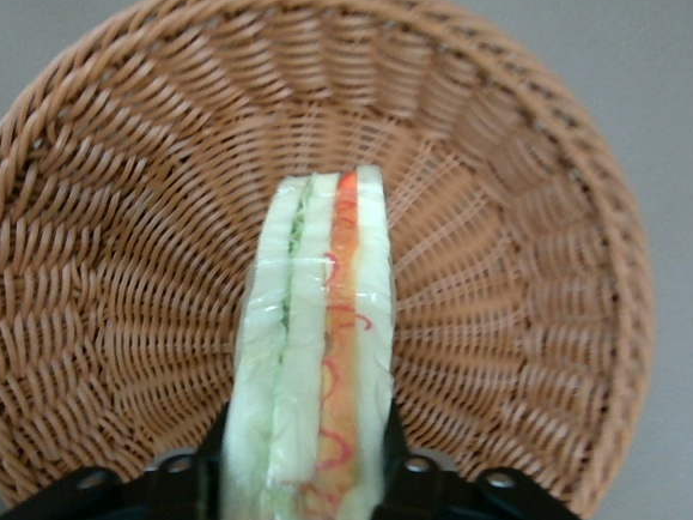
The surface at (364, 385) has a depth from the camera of 14.0cm.
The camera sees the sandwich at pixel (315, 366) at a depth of 14.0cm.
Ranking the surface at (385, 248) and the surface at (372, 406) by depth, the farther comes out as the surface at (385, 248).
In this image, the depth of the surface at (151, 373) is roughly 23.6cm.
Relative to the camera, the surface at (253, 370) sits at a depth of 14.0cm.
